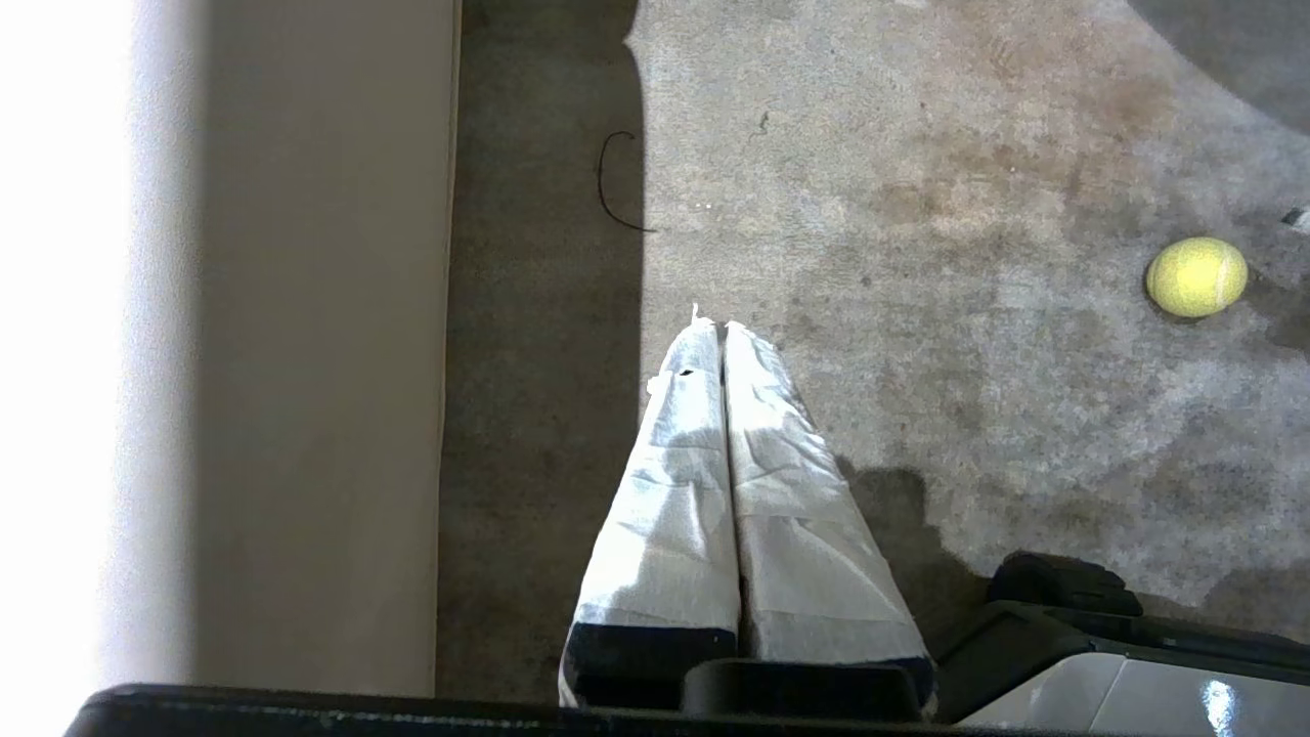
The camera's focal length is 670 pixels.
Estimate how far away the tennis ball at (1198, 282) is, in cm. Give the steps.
Actual size: about 6.7 cm
Endpoints: (1184, 240), (1209, 315)
Size in the image = sqrt((1209 - 1184)^2 + (315 - 240)^2) = 79 px
Distance from the camera = focal length * actual size / size in the image = 670 * 6.7 / 79 = 56.8 cm
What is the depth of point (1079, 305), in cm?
59.6
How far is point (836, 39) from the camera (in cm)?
59.5
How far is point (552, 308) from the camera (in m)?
0.600
